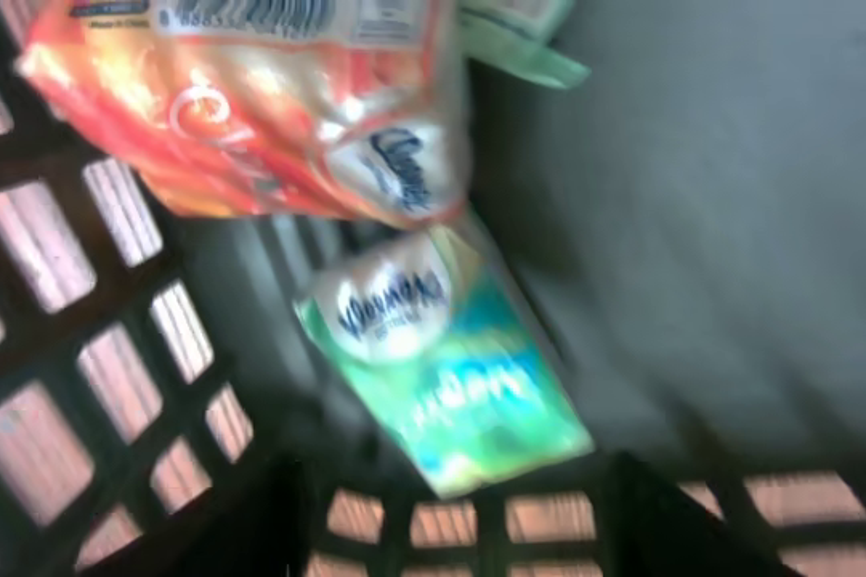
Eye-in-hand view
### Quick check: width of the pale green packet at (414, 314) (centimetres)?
It measures about 5.0 centimetres.

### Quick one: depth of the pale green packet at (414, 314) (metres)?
Close to 0.128 metres.

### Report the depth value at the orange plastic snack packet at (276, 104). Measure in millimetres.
Roughly 89 millimetres.

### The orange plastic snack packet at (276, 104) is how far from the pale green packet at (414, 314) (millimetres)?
It comes to 59 millimetres.

